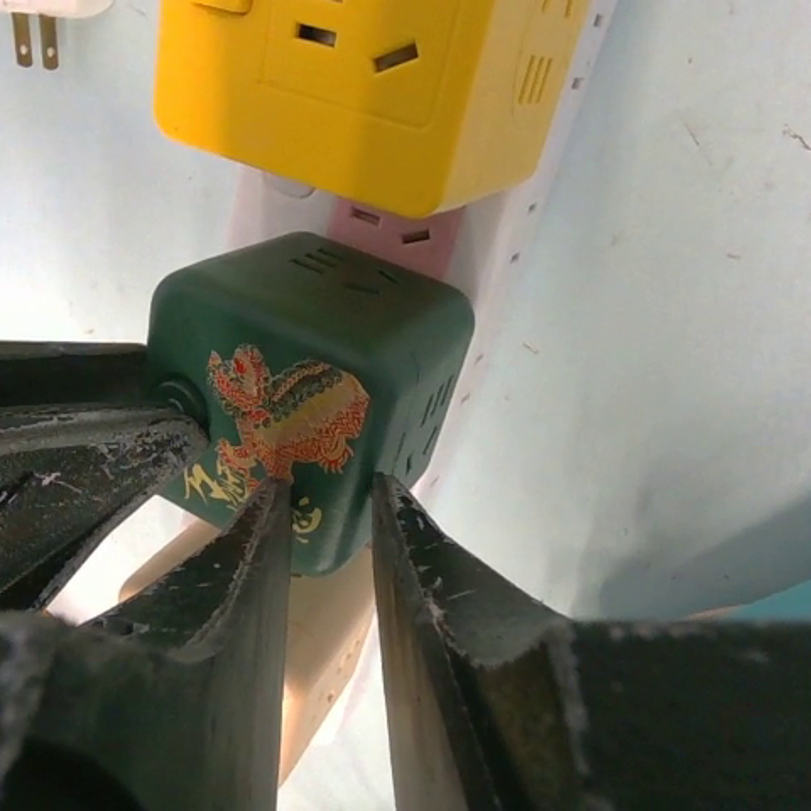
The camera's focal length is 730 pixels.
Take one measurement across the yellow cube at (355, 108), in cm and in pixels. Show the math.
Actual size: about 7.6 cm
Endpoints: (156, 108), (553, 108)
Apparent size = 553 - 156 = 397 px
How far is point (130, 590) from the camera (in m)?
0.19
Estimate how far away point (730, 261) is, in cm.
17.4
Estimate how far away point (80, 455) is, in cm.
13.9
